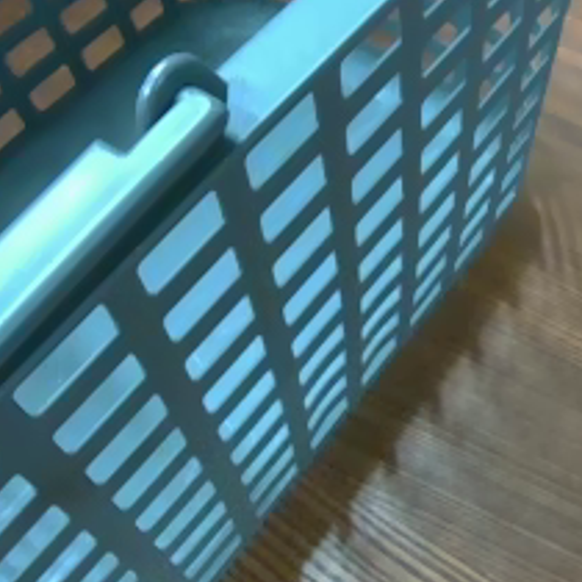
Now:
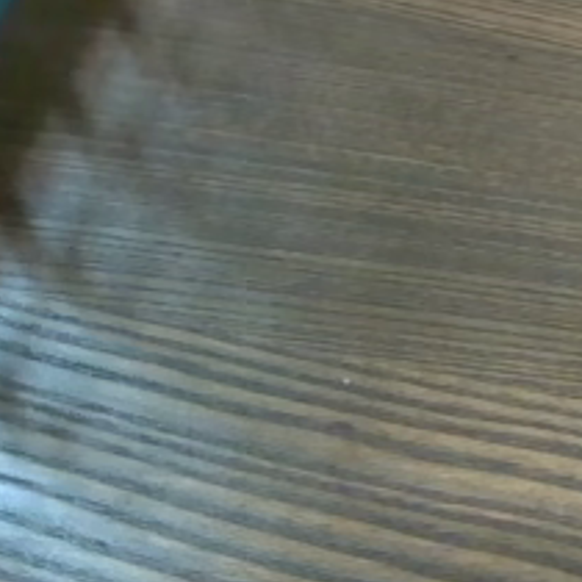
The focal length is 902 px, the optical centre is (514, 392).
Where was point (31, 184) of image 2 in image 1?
[402, 448]
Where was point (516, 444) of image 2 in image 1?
out of view
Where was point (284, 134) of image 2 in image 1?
[541, 453]
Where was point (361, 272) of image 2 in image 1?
[557, 553]
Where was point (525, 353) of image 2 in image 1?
out of view
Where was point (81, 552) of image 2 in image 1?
out of view
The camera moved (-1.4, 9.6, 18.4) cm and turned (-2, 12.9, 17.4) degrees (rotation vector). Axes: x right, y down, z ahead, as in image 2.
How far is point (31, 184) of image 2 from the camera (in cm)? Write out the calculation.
Match in image 1: (402, 448)
Lens distortion: small
Without the rotation = (402, 448) rotated by (2, -12.9, -17.4) degrees = (209, 483)
Parallax in y = 483 − 184 = 299 px
Pixels from centre = 483 − 392 = 91 px
Depth = (focal length × move down − pixels from centre × move ahead) ÷ parallax = (902 × 9.6 − 91 × 18.4) ÷ 299 = (8659.2 − 1674.4) ÷ 299 = 6984.8 ÷ 299 = 23.4 cm
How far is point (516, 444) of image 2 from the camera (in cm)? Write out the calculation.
Match in image 1: out of view, so can't triangulate
Estimated depth ≈ 21.6 cm
